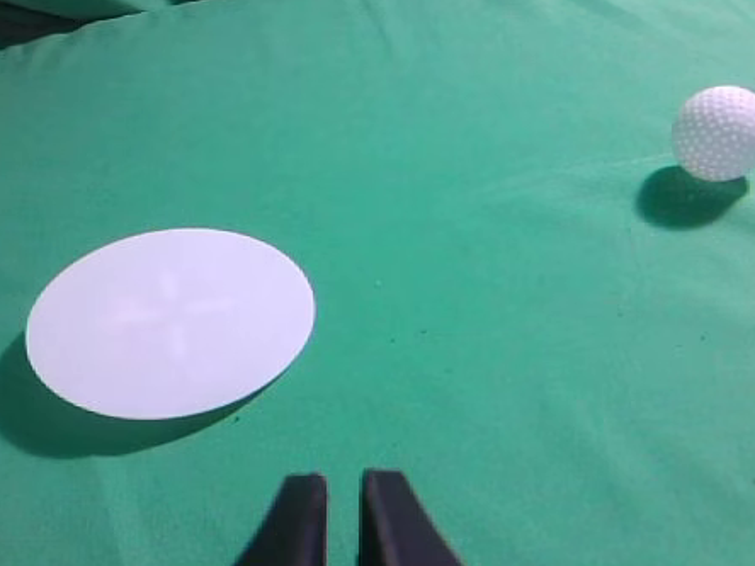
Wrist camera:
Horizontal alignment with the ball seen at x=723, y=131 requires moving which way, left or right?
right
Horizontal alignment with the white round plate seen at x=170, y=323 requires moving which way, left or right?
left
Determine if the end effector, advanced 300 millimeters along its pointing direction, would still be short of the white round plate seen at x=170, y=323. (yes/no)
no
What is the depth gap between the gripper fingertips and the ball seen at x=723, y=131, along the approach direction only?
25.1 centimeters
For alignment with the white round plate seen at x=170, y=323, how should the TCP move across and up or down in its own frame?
left 7.1 centimeters and down 5.5 centimeters
